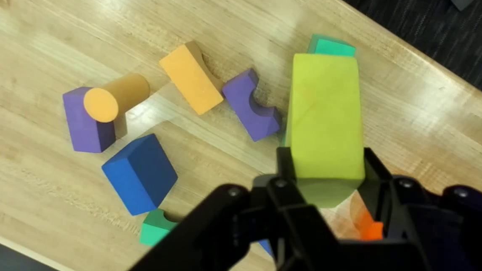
Query: Estimate the yellow block at (199, 85)'s real width, not how big it looks in the image. [cm] Format: JSON
Result: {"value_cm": 4.1}
Query: Tell me the distance from the viewpoint to the orange cylinder at (111, 99). [cm] Format: JSON
Result: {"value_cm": 32.6}
Query: Wider than 6 cm? I mean the orange cylinder at (111, 99). Format: JSON
Result: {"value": false}
Query: What's the overall length of the orange cylinder at (111, 99)? [cm] Format: JSON
Result: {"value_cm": 8.0}
Query: I'm wondering how far the orange cylinder at (111, 99) is from the yellow block at (199, 85). [cm] Format: JSON
Result: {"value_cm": 9.2}
Query: How much does the yellow block at (199, 85) measure along its longest side? [cm] Format: JSON
Result: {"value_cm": 7.4}
Query: How far is the yellow block at (199, 85) from where the picture was taken? [cm] Format: JSON
Result: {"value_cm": 35.1}
Query: How far back from the lens is the purple block at (260, 118)? [cm] Format: JSON
Result: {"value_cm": 36.0}
